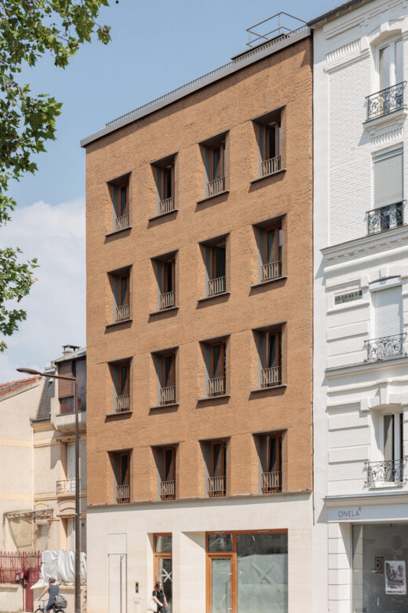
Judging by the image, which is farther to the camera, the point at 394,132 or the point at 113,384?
the point at 113,384

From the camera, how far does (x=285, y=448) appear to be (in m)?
33.8

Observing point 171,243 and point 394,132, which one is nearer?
point 394,132

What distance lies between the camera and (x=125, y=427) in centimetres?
4010

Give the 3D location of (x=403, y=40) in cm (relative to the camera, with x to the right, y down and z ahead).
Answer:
(562, -747, 3161)

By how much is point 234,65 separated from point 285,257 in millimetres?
6865

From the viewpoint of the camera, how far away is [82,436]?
47054 mm

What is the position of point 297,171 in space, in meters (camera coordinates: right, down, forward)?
(2.85, -4.11, 34.23)

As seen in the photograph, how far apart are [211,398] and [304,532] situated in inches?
233

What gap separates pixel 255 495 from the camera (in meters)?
34.4

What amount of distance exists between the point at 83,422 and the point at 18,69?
3037 centimetres

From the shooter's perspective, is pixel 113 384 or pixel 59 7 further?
pixel 113 384

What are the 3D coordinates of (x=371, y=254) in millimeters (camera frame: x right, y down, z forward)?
(4720, -1472, 31697)

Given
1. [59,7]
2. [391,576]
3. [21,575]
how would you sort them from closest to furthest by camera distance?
[59,7], [391,576], [21,575]

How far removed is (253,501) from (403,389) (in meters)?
6.82

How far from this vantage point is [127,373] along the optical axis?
4095 centimetres

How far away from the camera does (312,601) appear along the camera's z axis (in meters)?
32.0

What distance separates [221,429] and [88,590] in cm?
933

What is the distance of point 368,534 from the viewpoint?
31.3 m

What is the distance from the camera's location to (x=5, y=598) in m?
46.8

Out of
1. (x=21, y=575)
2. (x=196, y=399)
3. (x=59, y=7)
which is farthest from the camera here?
(x=21, y=575)

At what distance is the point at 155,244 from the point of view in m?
39.5

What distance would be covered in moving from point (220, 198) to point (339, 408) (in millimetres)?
8810
